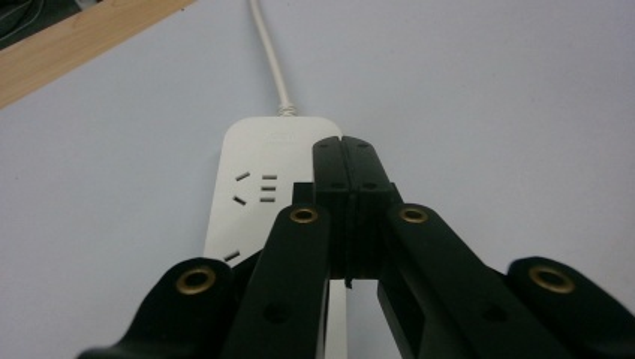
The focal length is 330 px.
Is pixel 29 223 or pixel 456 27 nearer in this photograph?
pixel 29 223

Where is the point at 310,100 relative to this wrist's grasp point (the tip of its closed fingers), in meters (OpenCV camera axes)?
(-0.010, -0.053, 0.131)

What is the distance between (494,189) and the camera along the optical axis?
20.1 cm

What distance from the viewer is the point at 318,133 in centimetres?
18.7

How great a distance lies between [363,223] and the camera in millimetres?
80

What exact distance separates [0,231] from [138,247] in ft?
0.30

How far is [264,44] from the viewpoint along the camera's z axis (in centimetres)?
24.9

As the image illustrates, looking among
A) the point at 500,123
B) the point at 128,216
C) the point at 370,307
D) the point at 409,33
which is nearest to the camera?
the point at 370,307

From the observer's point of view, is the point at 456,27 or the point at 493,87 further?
the point at 456,27

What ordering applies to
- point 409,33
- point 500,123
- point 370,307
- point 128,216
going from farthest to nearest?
1. point 409,33
2. point 500,123
3. point 128,216
4. point 370,307

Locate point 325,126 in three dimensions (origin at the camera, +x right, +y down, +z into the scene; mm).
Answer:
(5, -31, 189)

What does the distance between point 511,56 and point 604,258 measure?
157mm

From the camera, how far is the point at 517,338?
0.04 m

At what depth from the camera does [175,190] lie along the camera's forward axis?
0.21 metres

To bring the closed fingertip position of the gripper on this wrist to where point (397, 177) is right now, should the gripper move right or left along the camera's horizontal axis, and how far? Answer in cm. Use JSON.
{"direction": "right", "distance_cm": 4.6}

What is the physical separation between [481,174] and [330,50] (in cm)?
14.9

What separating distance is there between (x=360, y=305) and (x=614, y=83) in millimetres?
244

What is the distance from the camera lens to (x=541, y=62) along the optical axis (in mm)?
246

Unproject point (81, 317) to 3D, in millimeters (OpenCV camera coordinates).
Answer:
(-129, 75, 176)

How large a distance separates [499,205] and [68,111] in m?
0.31

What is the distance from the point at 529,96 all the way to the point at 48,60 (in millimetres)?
397

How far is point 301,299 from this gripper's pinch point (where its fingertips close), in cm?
6.0

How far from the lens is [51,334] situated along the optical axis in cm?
17.3

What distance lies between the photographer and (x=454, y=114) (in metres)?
0.23

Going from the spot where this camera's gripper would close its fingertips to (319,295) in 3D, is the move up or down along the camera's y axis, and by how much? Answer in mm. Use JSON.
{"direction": "down", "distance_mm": 24}

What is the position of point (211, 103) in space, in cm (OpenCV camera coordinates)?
(-7.8, -5.6, 24.0)
